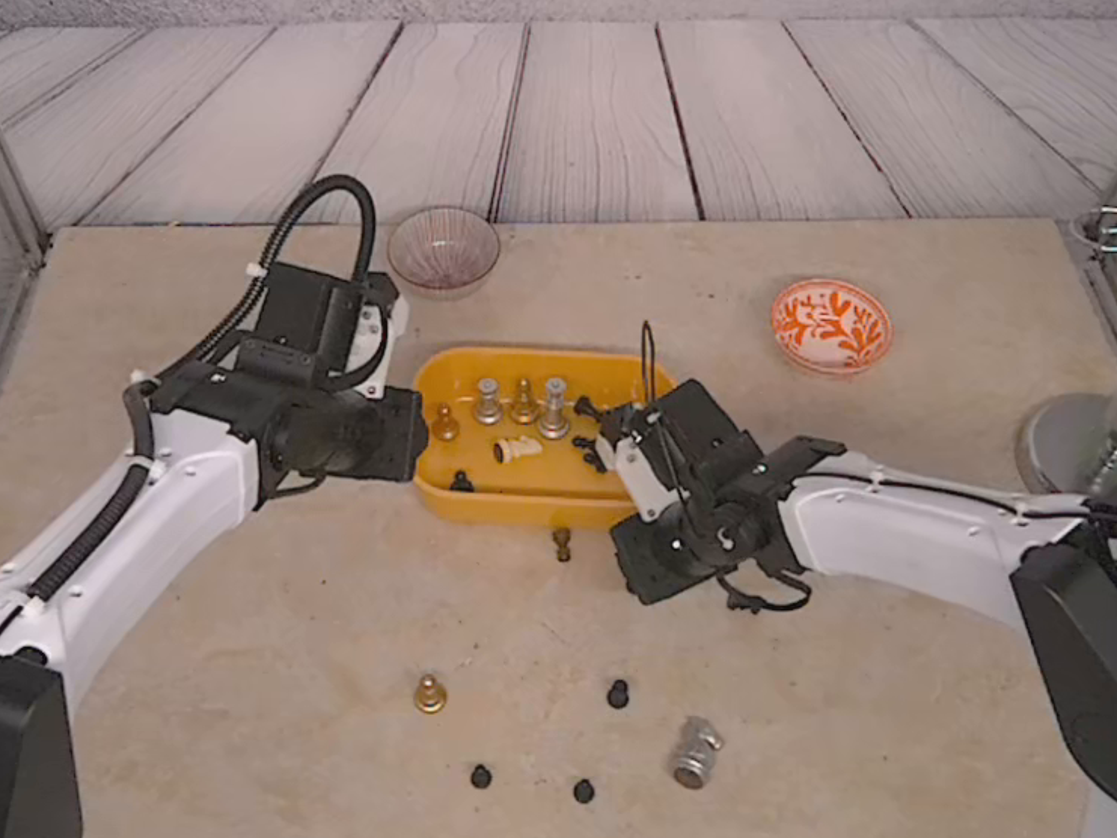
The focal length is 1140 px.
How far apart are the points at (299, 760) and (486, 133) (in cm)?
62.9
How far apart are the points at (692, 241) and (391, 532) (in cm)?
46.9
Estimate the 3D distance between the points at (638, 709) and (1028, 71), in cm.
72.9
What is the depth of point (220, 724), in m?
0.898
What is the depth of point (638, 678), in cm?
91.2
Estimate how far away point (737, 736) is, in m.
0.881
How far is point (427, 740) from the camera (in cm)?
88.3
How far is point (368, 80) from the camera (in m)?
1.133
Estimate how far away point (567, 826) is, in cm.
84.2
